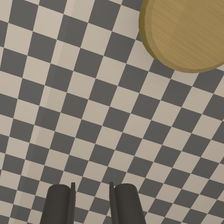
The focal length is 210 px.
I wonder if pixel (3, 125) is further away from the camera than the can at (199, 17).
Yes.
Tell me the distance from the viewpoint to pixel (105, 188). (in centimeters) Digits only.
25.9
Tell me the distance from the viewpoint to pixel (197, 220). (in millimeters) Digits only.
284
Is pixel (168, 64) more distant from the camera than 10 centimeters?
Yes.
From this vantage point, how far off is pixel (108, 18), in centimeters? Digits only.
19.0
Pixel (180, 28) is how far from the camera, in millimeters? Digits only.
164
